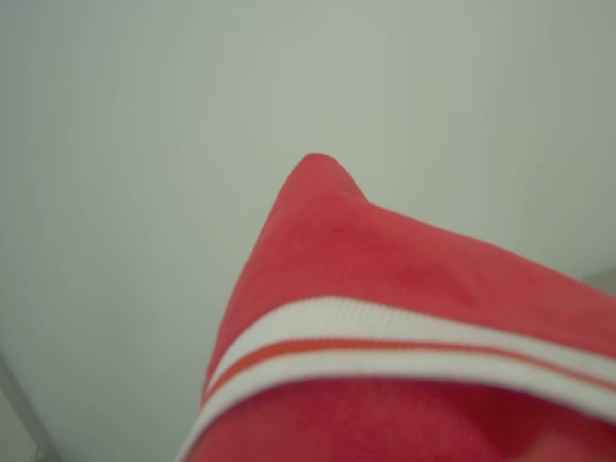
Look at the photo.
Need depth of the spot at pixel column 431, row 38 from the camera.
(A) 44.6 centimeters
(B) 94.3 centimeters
(A) 44.6 centimeters

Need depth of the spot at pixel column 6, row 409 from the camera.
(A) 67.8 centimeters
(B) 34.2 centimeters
(A) 67.8 centimeters

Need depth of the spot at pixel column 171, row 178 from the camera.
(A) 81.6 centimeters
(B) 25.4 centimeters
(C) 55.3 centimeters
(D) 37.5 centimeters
(C) 55.3 centimeters

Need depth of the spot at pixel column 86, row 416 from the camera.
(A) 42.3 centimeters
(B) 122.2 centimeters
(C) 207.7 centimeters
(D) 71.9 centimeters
(D) 71.9 centimeters

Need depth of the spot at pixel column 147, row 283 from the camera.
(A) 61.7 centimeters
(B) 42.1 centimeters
(A) 61.7 centimeters

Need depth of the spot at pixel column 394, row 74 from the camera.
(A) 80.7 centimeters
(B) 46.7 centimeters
(B) 46.7 centimeters

